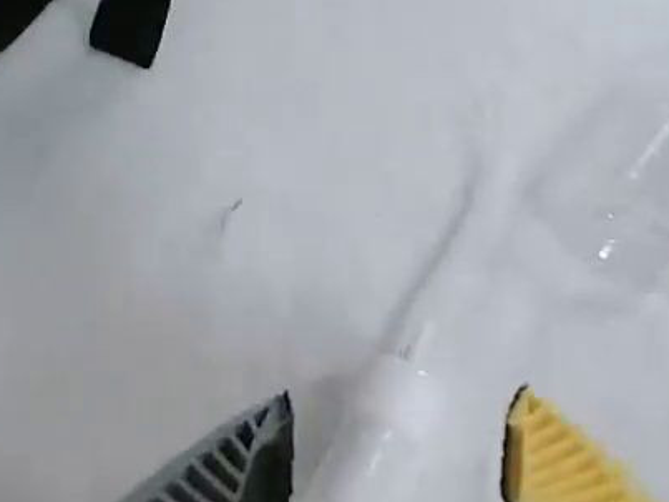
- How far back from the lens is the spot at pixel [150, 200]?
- 0.239m
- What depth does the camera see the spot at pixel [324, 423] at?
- 0.203m
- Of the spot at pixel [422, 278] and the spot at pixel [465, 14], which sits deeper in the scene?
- the spot at pixel [465, 14]
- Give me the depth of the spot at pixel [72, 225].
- 0.234m
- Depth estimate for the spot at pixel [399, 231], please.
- 0.234m
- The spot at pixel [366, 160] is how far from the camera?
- 0.248m
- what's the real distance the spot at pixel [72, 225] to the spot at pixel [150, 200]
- 0.025m
